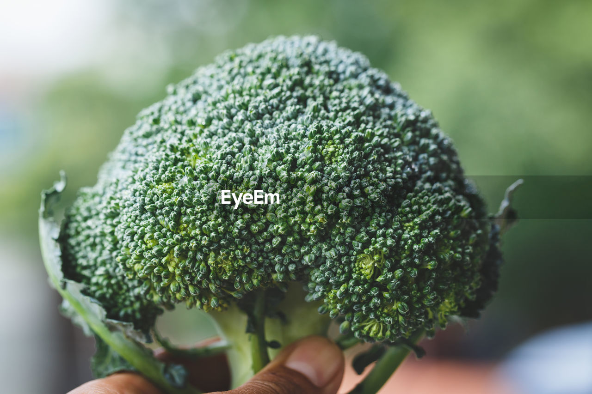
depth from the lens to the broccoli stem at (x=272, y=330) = 0.186 meters
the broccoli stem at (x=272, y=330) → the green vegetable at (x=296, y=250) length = 0.049 meters
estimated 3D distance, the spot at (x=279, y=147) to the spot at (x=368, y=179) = 0.027 meters
